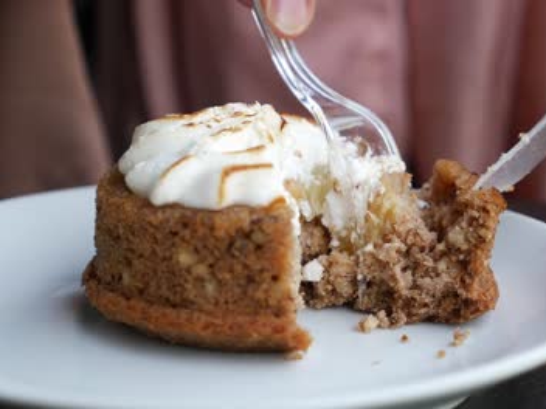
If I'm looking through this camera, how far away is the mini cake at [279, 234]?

35.1 centimeters

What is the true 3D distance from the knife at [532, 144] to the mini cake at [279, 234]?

8.2 centimeters

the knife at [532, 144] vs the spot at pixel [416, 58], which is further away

the spot at pixel [416, 58]

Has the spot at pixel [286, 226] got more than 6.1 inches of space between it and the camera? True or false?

true

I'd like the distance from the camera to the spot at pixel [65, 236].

44.1 centimeters

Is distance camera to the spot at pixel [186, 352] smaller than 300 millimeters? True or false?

false

